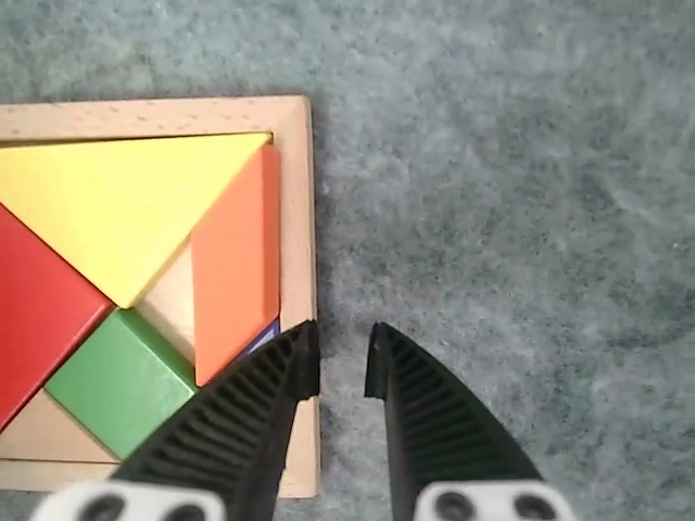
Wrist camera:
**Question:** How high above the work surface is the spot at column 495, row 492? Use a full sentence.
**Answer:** Measured up from the work surface, the spot at column 495, row 492 is at 77 millimeters.

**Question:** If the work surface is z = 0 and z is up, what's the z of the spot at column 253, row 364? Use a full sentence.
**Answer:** Measured up from the work surface, the spot at column 253, row 364 is at 50 millimeters.

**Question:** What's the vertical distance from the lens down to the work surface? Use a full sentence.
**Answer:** The lens's height over the work surface is 152 millimeters.

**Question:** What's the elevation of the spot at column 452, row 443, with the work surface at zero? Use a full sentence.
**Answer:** Relative to the work surface, the height of the spot at column 452, row 443 is 65 millimeters.

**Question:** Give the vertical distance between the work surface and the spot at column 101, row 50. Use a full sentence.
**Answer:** The spot at column 101, row 50 is 0 millimeters above the work surface.

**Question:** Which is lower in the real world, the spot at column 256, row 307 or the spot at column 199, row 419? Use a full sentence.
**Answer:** The one that's lower is the spot at column 256, row 307.

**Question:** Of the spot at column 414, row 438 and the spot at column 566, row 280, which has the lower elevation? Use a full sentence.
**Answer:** The one that's lower is the spot at column 566, row 280.

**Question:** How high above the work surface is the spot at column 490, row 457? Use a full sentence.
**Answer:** Measured up from the work surface, the spot at column 490, row 457 is at 68 millimeters.

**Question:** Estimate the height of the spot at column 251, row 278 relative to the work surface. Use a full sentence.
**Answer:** Relative to the work surface, the height of the spot at column 251, row 278 is 15 millimeters.

